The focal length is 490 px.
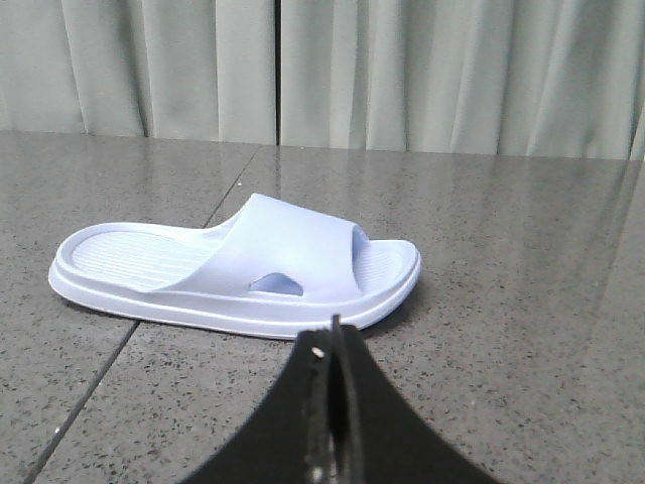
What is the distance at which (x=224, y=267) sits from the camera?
0.932 feet

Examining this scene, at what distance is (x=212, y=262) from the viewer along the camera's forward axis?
0.28m

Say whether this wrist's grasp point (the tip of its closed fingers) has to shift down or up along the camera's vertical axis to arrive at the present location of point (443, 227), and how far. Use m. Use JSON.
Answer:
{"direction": "up", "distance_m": 0.035}

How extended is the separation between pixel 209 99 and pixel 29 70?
0.26m

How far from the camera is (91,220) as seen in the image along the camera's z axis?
0.45 metres

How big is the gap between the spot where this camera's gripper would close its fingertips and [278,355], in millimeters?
166

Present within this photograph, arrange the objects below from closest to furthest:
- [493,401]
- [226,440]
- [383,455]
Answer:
1. [383,455]
2. [226,440]
3. [493,401]

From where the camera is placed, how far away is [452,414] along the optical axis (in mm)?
238

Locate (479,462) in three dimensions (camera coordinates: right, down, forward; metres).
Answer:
(0.068, 0.099, 0.213)

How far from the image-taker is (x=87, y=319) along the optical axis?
0.991ft

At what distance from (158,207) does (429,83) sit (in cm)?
42.9

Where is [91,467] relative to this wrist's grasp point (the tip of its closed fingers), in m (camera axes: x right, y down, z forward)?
(-0.096, 0.064, 0.087)

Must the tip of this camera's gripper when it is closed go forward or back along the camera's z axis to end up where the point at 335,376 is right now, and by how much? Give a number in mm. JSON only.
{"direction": "back", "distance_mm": 23}

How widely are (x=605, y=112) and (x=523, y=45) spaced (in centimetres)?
16.0

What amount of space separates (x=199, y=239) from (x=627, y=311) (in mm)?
297

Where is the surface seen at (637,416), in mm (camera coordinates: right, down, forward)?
(153, 90, 241)

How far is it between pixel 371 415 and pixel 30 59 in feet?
2.68

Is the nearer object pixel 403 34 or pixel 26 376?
pixel 26 376

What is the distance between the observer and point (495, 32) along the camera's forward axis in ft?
2.19

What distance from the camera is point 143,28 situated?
0.70 meters

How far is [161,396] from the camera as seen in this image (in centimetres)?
24.2

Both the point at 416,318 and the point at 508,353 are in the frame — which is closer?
the point at 508,353

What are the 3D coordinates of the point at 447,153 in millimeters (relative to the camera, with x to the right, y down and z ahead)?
(191, -113, 739)

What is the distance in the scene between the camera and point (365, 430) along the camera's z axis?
0.07 m

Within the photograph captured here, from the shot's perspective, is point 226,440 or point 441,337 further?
point 441,337

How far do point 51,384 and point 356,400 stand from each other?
0.22 m

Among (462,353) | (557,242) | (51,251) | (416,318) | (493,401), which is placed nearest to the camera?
(493,401)
